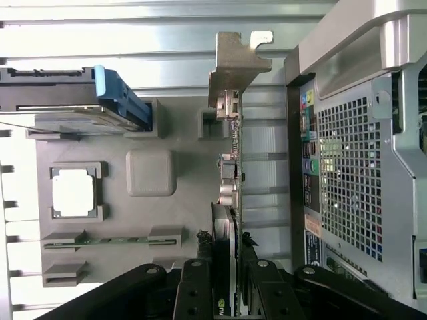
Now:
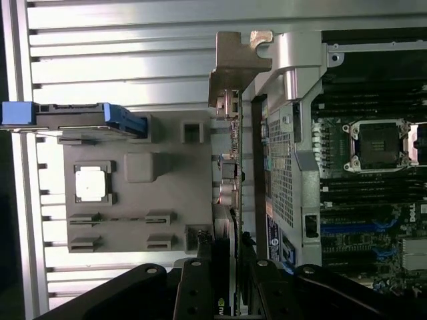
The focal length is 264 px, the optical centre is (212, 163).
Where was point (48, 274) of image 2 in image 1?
[14, 313]
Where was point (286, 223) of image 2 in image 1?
[360, 250]
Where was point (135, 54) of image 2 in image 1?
[134, 21]
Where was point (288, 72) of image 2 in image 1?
[390, 23]
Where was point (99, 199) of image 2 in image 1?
[85, 213]
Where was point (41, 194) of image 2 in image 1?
[5, 206]
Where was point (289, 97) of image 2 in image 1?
[390, 64]
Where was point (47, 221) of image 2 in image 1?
[14, 242]
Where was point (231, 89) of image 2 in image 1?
on the gripper
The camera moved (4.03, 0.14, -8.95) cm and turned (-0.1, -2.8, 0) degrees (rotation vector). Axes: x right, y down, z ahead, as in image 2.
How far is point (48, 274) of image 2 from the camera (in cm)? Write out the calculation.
Same point in image 1: (14, 313)
Lens distortion: small
Without the rotation = (14, 313) rotated by (0.1, 2.8, 0) degrees = (34, 307)
Shift in y = 307 - 274 = 33 px
Pixels from centre = 307 - 163 = 144 px
Depth = (focal length * move down - pixels from centre * move ahead) / shift = (264 * 0.14 - 144 * (-8.95)) / 33 = (36.96 - (-1288.8)) / 33 = 1325.76 / 33 = 40.2 cm
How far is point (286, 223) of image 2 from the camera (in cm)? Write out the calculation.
Same point in image 1: (360, 250)
Lens distortion: small
Without the rotation = (360, 250) rotated by (0.1, 2.8, 0) degrees = (377, 252)
Shift in x = 377 - 286 = 91 px
Pixels from centre = 377 - 212 = 165 px
Depth = (focal length * move right - pixels from centre * move ahead) / shift = (264 * 4.03 - 165 * (-8.95)) / 91 = (1063.92 - (-1476.75)) / 91 = 2540.67 / 91 = 27.9 cm
